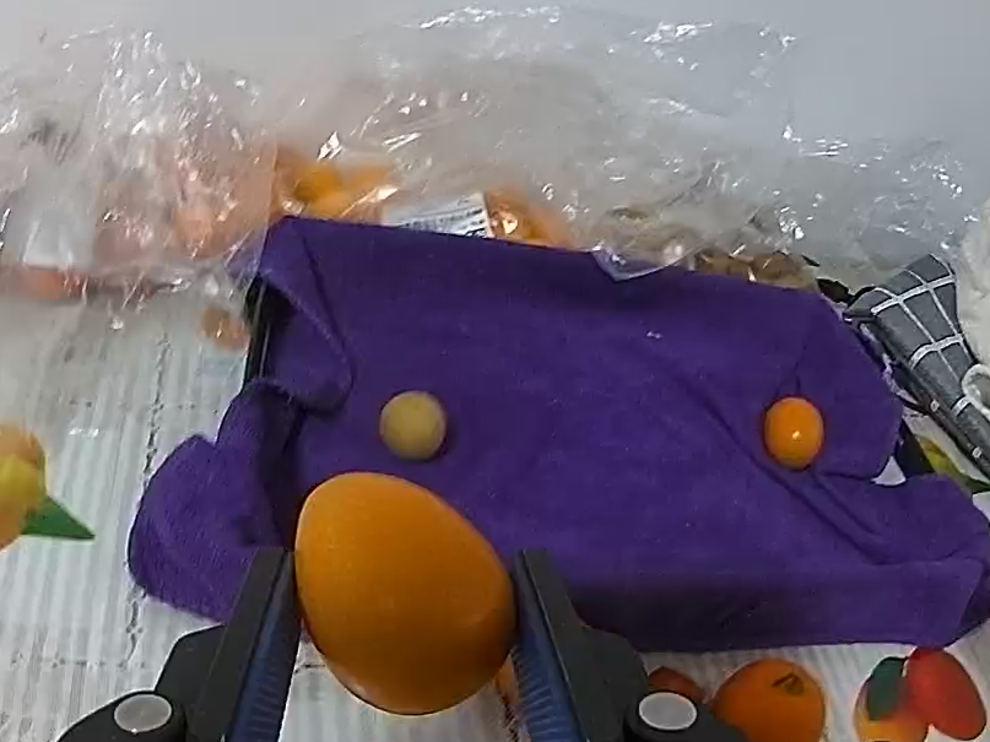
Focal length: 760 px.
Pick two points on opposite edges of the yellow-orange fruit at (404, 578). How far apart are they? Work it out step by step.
Physical span ≈ 3.8 cm
Edge pixels: (393, 477), (420, 717)
Apparent span = sqrt((420 - 393)^2 + (717 - 477)^2) = 242 px
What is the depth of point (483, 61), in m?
0.396
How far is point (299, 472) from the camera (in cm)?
28.8
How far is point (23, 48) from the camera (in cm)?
38.8
